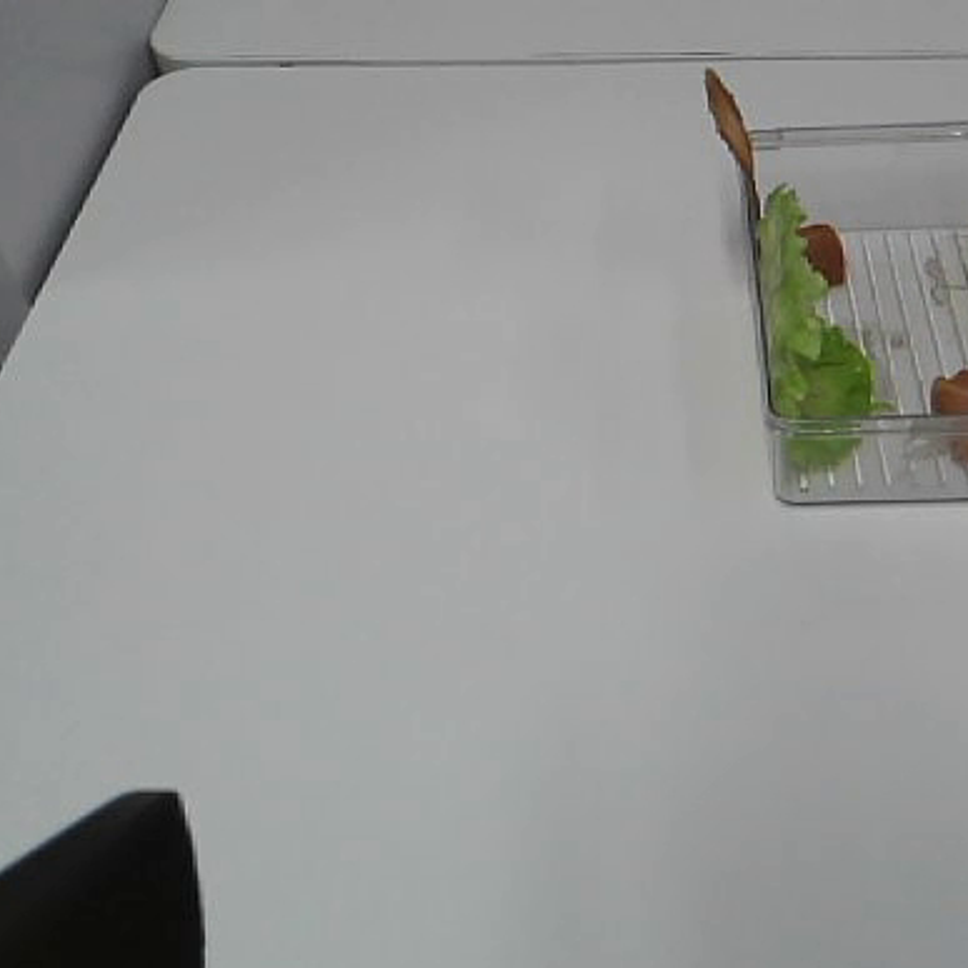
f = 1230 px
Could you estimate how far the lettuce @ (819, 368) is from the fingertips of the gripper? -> Around 37.6 cm.
